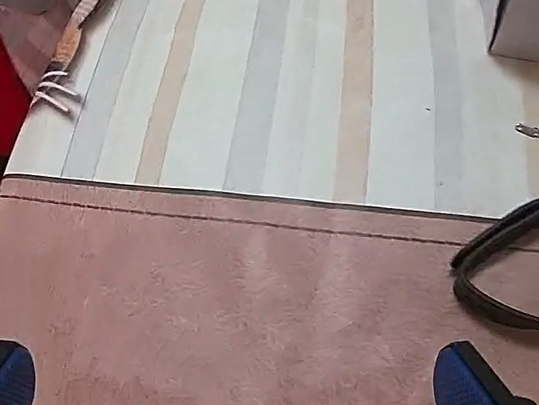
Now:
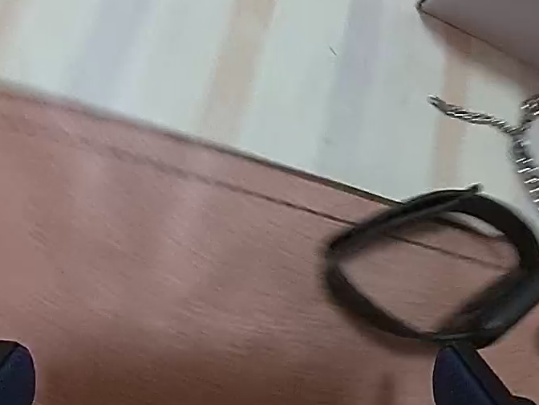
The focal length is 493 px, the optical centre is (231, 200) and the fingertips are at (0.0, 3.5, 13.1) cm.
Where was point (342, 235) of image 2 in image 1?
[461, 254]
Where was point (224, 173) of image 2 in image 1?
[361, 225]
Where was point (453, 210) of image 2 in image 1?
out of view
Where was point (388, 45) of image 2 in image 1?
[471, 91]
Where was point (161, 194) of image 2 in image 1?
[314, 251]
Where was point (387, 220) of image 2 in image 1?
[494, 234]
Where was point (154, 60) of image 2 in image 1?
[287, 149]
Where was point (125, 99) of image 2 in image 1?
[270, 183]
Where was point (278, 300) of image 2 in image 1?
[421, 317]
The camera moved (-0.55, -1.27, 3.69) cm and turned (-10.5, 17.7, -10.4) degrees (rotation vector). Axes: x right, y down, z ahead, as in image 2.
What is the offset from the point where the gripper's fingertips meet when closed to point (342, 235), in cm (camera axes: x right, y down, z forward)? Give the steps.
Same point in image 1: (461, 254)
Lens distortion: too large to triangulate
Depth: about 15.2 cm
Right of the camera = (x - centre x) * depth / focal length = (342 - 231) * 15.2 / 493 = 3.4 cm
Down from the camera = (y - centre y) * depth / focal length = (235 - 200) * 15.2 / 493 = 1.1 cm
From the fingertips = (right, down, depth) - fingertips = (3.4, 1.1, 15.2) - (0.0, 3.5, 13.1) = (3.4, -2.4, 2.1) cm
Between the fingers? no
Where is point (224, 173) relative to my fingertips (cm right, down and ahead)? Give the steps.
Same point in image 1: (361, 225)
Lens distortion: small
Without the rotation = (361, 225) rotated by (10.5, -17.7, 10.4) degrees = (208, 144)
Disparity in y = 144 - 173 = -29 px
Pixels from centre = 144 - 200 = -56 px
Depth = (focal length * move down - pixels from centre * move ahead) / disparity = (493 * (-1.27) - (-56) * 3.69) / (-29) = (-626.11 - (-206.64)) / (-29) = -419.47 / (-29) = 14.5 cm
Right of the camera = (x - centre x) * depth / focal length = (224 - 231) * 14.5 / 493 = -0.2 cm
Down from the camera = (y - centre y) * depth / focal length = (173 - 200) * 14.5 / 493 = -0.8 cm
From the fingertips = (right, down, depth) - fingertips = (-0.2, -0.8, 14.5) - (0.0, 3.5, 13.1) = (-0.2, -4.3, 1.4) cm
Between the fingers? no
